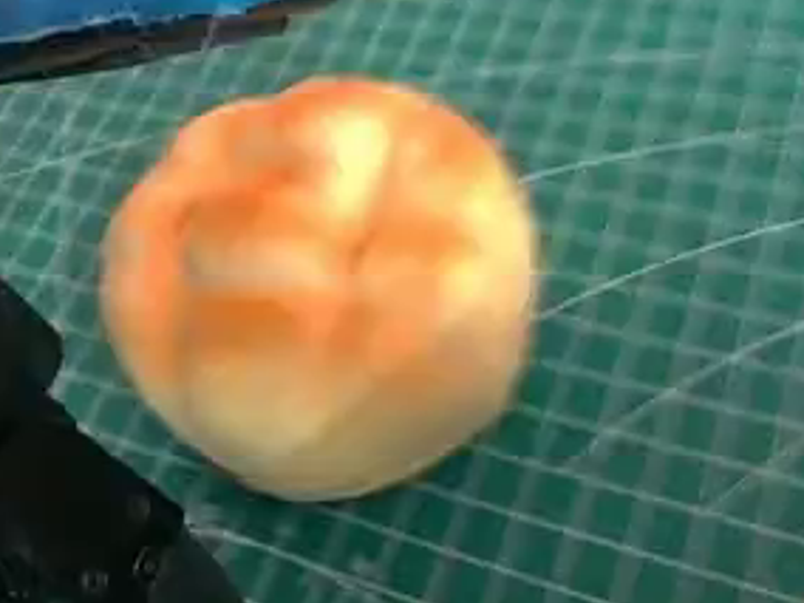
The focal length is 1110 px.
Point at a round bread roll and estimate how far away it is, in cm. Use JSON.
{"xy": [321, 267], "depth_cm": 18.0}
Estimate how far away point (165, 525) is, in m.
0.10
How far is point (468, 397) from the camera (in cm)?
18.5
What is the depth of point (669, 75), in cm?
24.5
